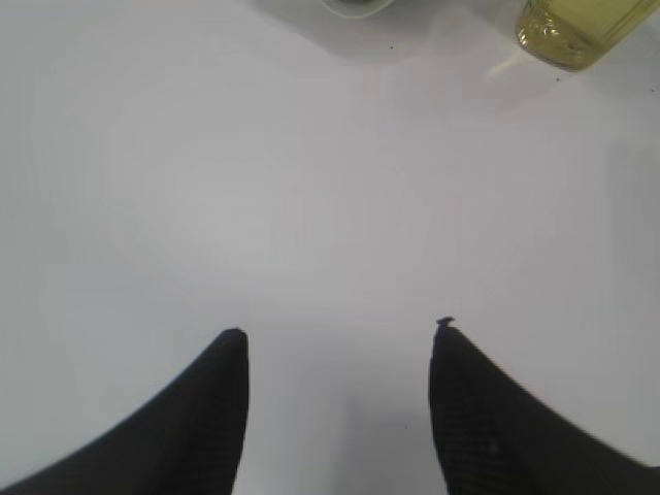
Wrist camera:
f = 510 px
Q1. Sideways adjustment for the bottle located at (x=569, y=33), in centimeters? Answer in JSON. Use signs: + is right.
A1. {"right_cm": 14.9}

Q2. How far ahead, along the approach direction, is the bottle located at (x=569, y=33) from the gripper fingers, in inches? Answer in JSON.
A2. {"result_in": 9.9}

